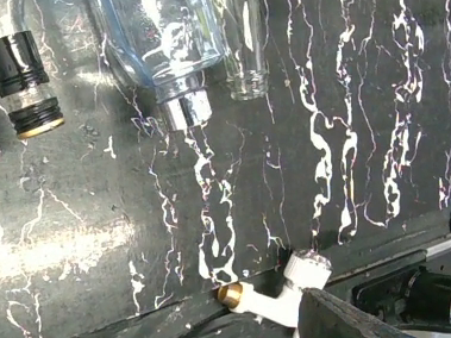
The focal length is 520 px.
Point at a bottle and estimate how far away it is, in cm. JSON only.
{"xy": [152, 7], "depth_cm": 30.0}
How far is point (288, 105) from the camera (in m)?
0.459
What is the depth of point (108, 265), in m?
0.387
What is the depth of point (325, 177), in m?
0.495
